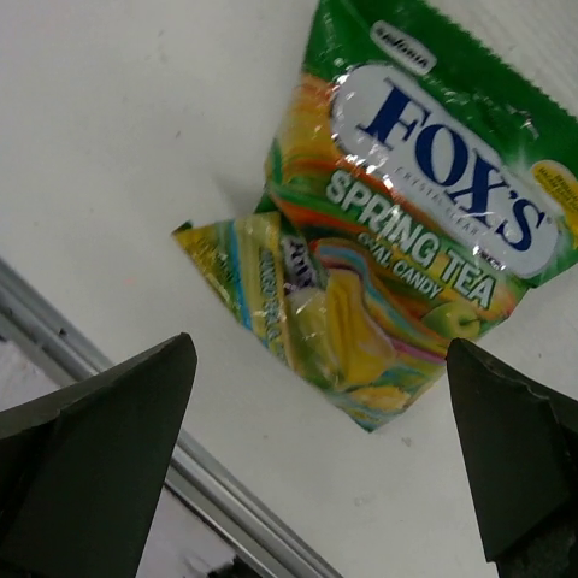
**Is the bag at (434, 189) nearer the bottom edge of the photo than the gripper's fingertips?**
no

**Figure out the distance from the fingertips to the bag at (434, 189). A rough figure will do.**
approx. 6 centimeters

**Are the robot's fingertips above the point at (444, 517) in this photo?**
yes

